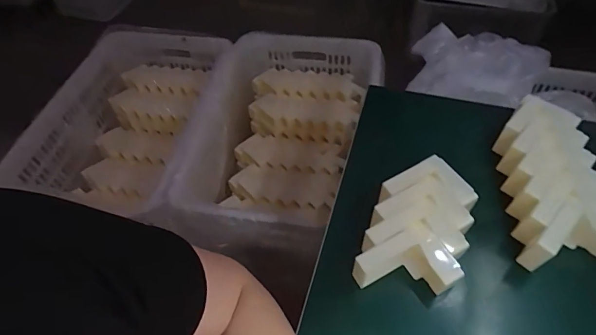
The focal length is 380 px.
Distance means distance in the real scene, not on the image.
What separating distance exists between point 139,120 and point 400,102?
0.665m

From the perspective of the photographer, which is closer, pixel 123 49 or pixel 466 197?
pixel 466 197

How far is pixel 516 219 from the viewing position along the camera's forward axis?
0.478 metres

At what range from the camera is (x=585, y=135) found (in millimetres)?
515

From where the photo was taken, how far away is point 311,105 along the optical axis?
0.981 metres

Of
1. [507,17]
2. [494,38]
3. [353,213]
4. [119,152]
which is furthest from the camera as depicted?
[507,17]

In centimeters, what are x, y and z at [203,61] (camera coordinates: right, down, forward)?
(-25.6, -28.8, 103.2)

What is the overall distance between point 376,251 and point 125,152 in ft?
2.564

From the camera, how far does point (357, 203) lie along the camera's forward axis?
2.300 ft

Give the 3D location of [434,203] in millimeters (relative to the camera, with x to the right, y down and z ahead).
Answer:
(160, 42, 447)

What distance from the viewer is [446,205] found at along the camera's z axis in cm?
44.8

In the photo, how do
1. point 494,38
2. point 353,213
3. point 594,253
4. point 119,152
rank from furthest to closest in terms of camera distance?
point 119,152 → point 494,38 → point 353,213 → point 594,253

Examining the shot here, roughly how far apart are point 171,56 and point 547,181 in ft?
3.054

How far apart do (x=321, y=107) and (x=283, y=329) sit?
2.251 ft

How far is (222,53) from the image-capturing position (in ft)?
3.272

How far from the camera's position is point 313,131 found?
94.3 centimetres

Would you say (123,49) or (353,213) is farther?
(123,49)

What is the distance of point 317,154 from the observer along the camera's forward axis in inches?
37.27

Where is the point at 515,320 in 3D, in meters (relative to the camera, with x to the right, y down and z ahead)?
(0.281, 0.198, 0.493)

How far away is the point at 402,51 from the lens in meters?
1.890

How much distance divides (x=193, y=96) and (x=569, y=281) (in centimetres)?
84.2

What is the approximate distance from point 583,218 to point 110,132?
102.3 centimetres

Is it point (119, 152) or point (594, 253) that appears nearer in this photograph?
point (594, 253)
